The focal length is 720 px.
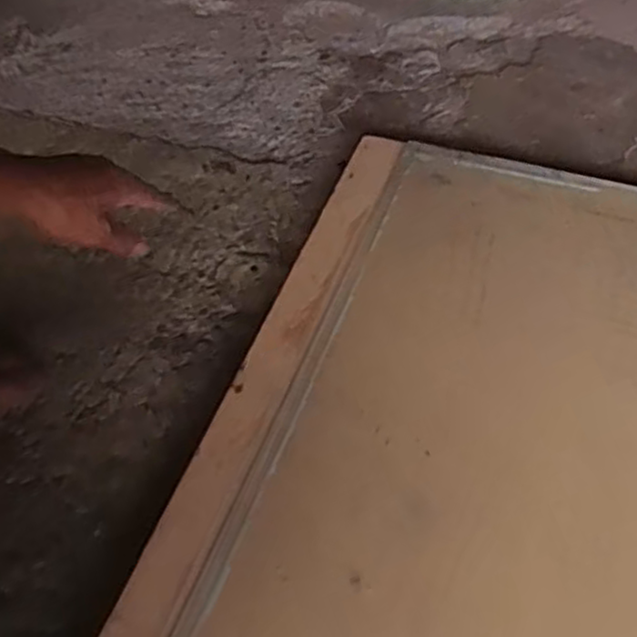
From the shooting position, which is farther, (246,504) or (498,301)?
(498,301)

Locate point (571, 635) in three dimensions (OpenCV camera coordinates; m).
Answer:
(0.171, 0.208, 0.511)

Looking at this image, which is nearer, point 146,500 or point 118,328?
point 146,500

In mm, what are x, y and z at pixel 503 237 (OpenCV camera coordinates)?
(182, -83, 689)

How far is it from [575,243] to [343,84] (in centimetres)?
40.8

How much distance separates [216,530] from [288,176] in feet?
1.371

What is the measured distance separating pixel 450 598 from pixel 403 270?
28.4cm

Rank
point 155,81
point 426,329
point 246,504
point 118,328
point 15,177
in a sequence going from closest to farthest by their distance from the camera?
point 15,177 → point 246,504 → point 426,329 → point 118,328 → point 155,81

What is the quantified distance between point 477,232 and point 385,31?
1.472 ft

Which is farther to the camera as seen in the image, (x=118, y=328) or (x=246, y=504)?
(x=118, y=328)

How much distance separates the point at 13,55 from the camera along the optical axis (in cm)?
102.4

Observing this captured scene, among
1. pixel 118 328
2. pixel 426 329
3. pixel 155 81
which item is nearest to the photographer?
pixel 426 329

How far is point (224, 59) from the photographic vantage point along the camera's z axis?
97.0cm

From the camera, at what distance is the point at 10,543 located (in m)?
0.629

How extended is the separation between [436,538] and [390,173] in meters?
0.374

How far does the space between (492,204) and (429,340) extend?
0.587 ft

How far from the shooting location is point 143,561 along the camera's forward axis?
0.557 meters

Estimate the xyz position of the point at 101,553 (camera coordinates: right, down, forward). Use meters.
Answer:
(-0.170, 0.180, 0.612)

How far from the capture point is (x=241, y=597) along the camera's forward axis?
1.770 ft

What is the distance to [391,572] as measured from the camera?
0.539 metres

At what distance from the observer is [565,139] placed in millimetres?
820

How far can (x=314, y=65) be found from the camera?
95.3 cm

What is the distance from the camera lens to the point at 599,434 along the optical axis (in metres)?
0.579
